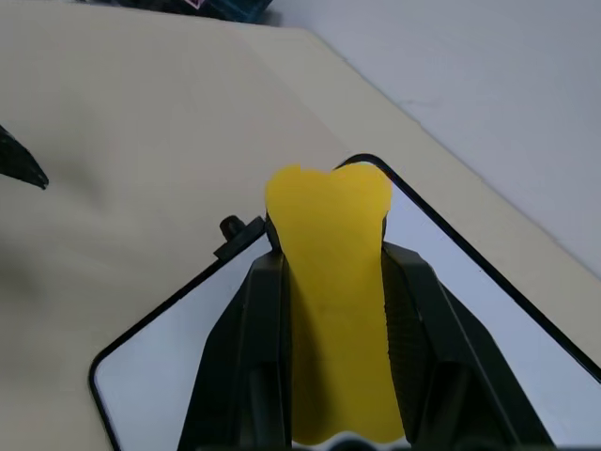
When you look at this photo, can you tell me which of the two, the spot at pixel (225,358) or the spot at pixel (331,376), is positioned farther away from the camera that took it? the spot at pixel (331,376)
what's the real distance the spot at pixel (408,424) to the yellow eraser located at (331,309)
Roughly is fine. 3 centimetres
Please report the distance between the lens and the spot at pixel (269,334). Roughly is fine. 7 centimetres
